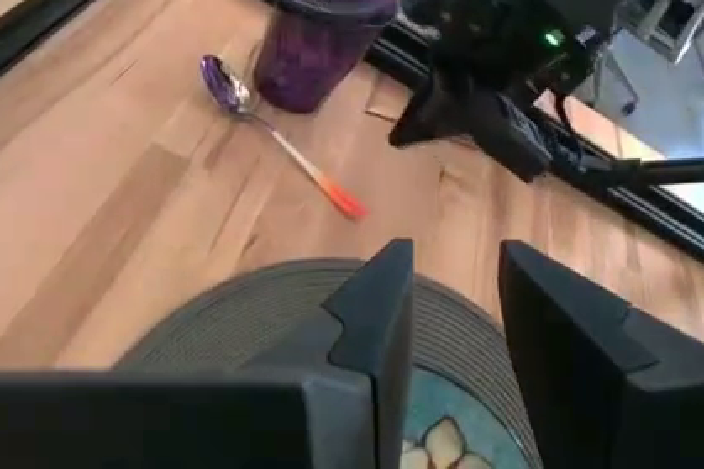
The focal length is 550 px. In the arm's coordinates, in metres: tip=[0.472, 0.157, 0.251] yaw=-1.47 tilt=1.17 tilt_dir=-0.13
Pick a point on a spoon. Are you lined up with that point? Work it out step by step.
Spoon: pixel (278, 142)
Where the gripper would land if lowered vertically: below the picture
Offset right in the picture ~ -0.008 m
Offset up in the picture ~ 0.254 m
Picture right, in the arm's axes = (cos(yaw), sin(yaw)) = (cos(-1.47), sin(-1.47)) = (0.101, -0.995)
Picture up, in the arm's axes = (-sin(yaw), cos(yaw)) = (0.995, 0.101)
Move = offset right * picture right + offset up * picture up = -0.008 * (0.101, -0.995) + 0.254 * (0.995, 0.101) = (0.252, 0.034) m
Goal = tip + move = (0.472, 0.157) + (0.252, 0.034) = (0.724, 0.191) m
Length of the move = sqrt(0.252**2 + 0.034**2) = 0.254 m
Lined up (within 0.02 m)? 0.254 >= 0.02, so no
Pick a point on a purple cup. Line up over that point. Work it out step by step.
Purple cup: pixel (321, 26)
Where the gripper would land if lowered vertically: below the picture
Offset right in the picture ~ -0.012 m
Offset up in the picture ~ 0.285 m
Picture right, in the arm's axes = (cos(yaw), sin(yaw)) = (cos(-1.47), sin(-1.47)) = (0.101, -0.995)
Picture up, in the arm's axes = (-sin(yaw), cos(yaw)) = (0.995, 0.101)
Move = offset right * picture right + offset up * picture up = -0.012 * (0.101, -0.995) + 0.285 * (0.995, 0.101) = (0.282, 0.041) m
Goal = tip + move = (0.472, 0.157) + (0.282, 0.041) = (0.754, 0.198) m
Length of the move = sqrt(0.282**2 + 0.041**2) = 0.285 m
Lined up before moving (within 0.02 m)? 0.285 >= 0.02, so no
